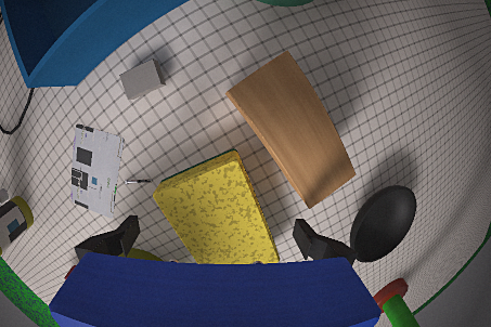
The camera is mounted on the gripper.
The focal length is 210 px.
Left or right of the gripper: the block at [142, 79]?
Left

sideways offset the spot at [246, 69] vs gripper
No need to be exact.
Right: 1 inch

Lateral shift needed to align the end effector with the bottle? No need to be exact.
Left: 10 inches

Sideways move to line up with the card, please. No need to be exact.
Left: 4 inches

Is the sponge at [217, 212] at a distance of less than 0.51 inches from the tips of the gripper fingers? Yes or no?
No

